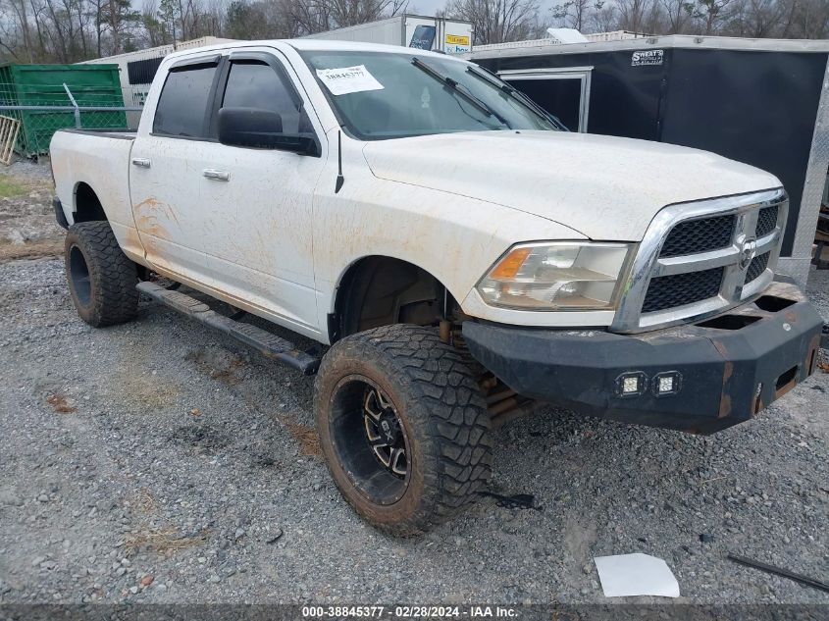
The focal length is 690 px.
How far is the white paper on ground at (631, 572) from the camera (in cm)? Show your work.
Opposite edges: (598, 575), (675, 575)
True span ≈ 30.3 cm
Span in the image = 675 - 598 = 77 px
Distance from the camera = focal length * true span / span in the image = 690 * 30.3 / 77 = 271.5 cm
